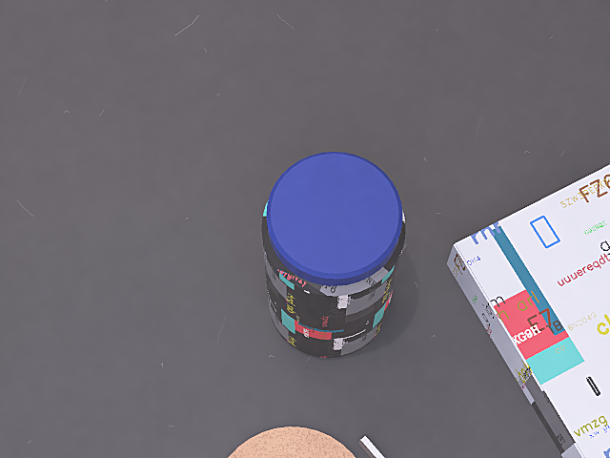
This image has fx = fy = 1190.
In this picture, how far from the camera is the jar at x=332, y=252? Roughly 564 mm.
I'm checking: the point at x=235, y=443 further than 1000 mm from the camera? No.
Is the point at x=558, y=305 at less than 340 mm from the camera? No.
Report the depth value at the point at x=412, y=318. It's about 706 mm away.
